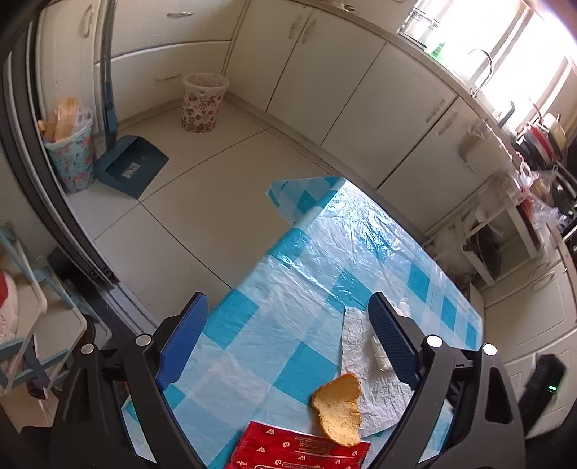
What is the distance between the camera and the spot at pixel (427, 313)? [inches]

11.6

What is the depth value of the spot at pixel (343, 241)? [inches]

11.7

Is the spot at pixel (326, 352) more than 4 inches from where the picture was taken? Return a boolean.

True

